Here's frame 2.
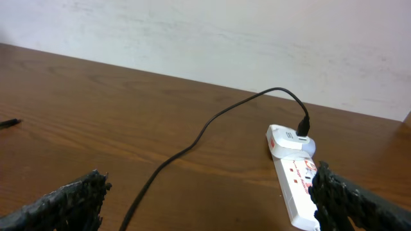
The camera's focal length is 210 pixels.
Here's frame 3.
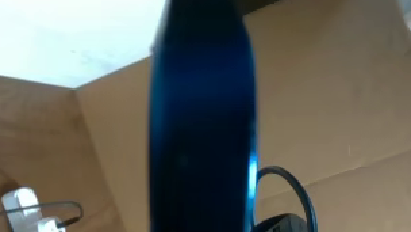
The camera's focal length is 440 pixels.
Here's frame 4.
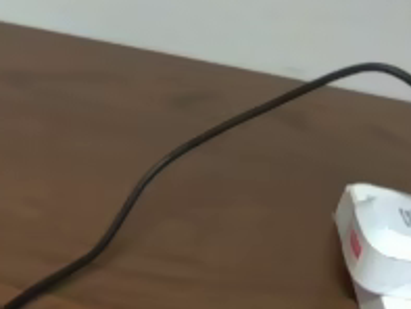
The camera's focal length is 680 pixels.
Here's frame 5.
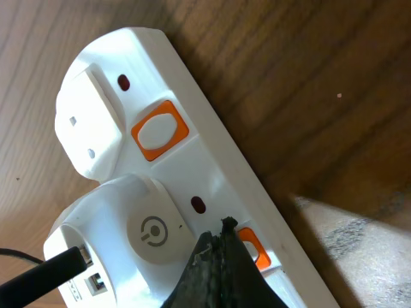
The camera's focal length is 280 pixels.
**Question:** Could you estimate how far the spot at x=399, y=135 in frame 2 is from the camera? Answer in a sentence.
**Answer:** The spot at x=399, y=135 in frame 2 has a depth from the camera of 49.0 cm.

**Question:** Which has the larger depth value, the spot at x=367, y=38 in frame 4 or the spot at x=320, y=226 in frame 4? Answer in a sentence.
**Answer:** Comparing the spot at x=320, y=226 in frame 4 and the spot at x=367, y=38 in frame 4, the more distant object is the spot at x=367, y=38 in frame 4.

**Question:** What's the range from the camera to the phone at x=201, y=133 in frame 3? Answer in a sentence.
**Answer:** From the look of it, the phone at x=201, y=133 in frame 3 is 5.2 cm from the camera.

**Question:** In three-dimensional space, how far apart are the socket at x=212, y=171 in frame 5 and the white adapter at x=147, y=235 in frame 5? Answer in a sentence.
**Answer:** The actual distance between the socket at x=212, y=171 in frame 5 and the white adapter at x=147, y=235 in frame 5 is close to 3.1 cm.

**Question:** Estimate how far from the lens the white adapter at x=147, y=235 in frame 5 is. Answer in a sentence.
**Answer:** In camera coordinates, the white adapter at x=147, y=235 in frame 5 has a depth of 8.4 cm.

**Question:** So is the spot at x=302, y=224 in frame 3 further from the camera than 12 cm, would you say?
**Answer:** Yes

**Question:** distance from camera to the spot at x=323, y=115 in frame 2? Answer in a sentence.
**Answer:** From where the picture was taken, the spot at x=323, y=115 in frame 2 is about 52.4 cm away.

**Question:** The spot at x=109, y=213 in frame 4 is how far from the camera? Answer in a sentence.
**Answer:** The camera is separated from the spot at x=109, y=213 in frame 4 by 39.0 cm.

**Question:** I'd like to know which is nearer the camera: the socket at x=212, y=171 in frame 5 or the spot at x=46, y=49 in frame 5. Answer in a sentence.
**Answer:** Checking the socket at x=212, y=171 in frame 5 against the spot at x=46, y=49 in frame 5, the one with less depth is the socket at x=212, y=171 in frame 5.

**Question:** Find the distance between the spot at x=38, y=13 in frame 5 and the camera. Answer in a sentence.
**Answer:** From where the picture was taken, the spot at x=38, y=13 in frame 5 is about 17.3 cm away.

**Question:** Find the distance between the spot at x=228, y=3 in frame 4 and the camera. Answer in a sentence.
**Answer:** Measured from the camera, the spot at x=228, y=3 in frame 4 is 59.4 cm away.

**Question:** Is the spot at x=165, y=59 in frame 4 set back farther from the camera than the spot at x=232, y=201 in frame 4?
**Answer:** Yes

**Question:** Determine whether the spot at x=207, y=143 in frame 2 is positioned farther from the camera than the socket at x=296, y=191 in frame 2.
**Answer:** Yes

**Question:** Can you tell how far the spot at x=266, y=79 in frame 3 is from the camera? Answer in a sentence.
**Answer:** The spot at x=266, y=79 in frame 3 appears at a camera distance of 101.6 cm.

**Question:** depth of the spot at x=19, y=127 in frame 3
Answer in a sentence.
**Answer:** The spot at x=19, y=127 in frame 3 appears at a camera distance of 79.1 cm.

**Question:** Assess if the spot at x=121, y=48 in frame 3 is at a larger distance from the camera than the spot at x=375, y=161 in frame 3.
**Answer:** No

